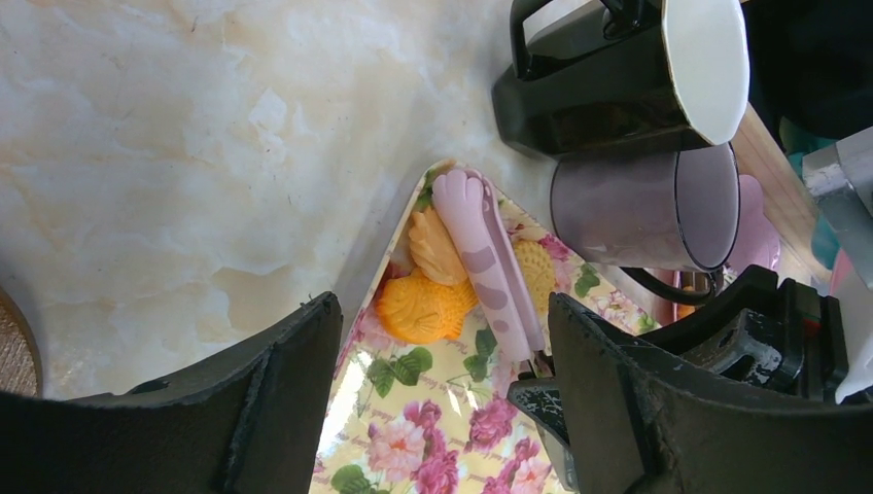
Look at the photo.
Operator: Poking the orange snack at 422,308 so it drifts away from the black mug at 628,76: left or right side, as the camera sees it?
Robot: Right.
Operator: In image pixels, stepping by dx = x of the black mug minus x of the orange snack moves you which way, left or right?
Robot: Right.
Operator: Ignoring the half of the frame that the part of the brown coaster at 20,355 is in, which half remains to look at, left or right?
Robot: Right.
